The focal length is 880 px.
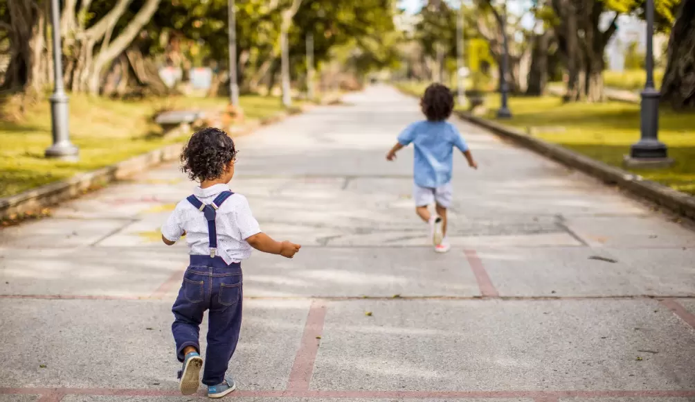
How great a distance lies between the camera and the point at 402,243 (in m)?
8.11

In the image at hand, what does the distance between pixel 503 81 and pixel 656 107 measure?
15.2m

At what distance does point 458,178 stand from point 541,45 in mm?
37433

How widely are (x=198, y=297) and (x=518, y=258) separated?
12.9ft

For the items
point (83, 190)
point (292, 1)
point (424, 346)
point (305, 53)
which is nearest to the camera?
point (424, 346)

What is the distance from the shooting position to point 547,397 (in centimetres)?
414

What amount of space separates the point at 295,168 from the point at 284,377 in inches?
410

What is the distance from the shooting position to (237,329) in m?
4.20

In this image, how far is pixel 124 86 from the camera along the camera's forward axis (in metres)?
36.4

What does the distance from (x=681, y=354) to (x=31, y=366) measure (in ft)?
11.4

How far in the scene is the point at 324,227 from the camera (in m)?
9.01

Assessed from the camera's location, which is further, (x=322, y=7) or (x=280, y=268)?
(x=322, y=7)

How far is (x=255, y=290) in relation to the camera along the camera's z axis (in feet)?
20.9

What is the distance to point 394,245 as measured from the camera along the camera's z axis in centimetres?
805

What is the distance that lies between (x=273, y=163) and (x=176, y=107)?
7.67 metres

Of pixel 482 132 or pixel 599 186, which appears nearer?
pixel 599 186

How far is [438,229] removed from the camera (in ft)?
24.7

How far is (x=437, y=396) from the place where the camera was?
418cm

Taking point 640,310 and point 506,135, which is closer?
point 640,310

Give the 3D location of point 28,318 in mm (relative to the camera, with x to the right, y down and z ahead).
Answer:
(-2035, 749, 5602)

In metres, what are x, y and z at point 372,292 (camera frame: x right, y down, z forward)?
(0.18, 0.66, 6.27)

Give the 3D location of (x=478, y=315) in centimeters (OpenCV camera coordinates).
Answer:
(84, 74, 564)

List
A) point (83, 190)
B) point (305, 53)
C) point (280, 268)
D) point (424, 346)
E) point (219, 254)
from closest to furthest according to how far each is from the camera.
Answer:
point (219, 254) → point (424, 346) → point (280, 268) → point (83, 190) → point (305, 53)
